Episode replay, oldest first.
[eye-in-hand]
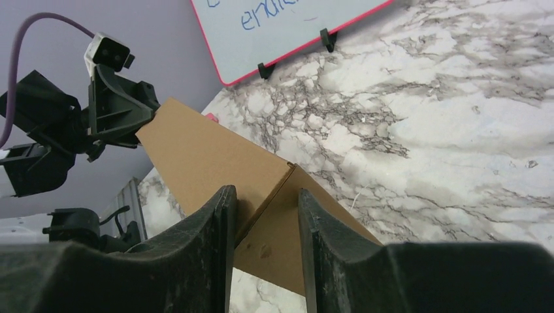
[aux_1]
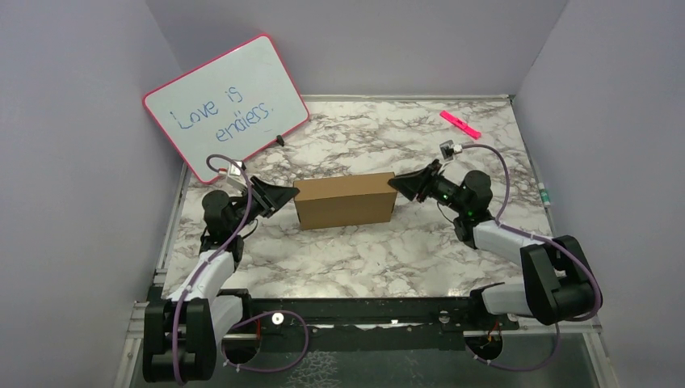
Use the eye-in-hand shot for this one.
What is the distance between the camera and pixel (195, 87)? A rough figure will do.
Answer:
In camera coordinates, pixel (195, 87) has a depth of 757 millimetres.
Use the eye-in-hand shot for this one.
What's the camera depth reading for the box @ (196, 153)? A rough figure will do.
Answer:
The camera is separated from the box @ (196, 153) by 209 millimetres.
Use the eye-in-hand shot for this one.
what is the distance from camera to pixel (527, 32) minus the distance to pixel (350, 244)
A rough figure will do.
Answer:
With pixel (350, 244) set to zero depth, pixel (527, 32) sits at 229 millimetres.
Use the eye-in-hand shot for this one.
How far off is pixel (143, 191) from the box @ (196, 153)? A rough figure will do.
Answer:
A string stretched from the box @ (196, 153) to pixel (143, 191) would measure 559 millimetres.
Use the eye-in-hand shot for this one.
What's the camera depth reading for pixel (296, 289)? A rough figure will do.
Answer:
In camera coordinates, pixel (296, 289) has a depth of 175 millimetres.
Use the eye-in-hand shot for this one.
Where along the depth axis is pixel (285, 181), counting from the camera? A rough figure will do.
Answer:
Measured from the camera, pixel (285, 181) is 144 millimetres away.
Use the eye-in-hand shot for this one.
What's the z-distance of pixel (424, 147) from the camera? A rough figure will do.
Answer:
The distance between the lens and pixel (424, 147) is 303 millimetres.
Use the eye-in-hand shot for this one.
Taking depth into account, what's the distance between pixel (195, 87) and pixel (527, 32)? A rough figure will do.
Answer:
Going straight from pixel (195, 87) to pixel (527, 32) covers 673 millimetres.
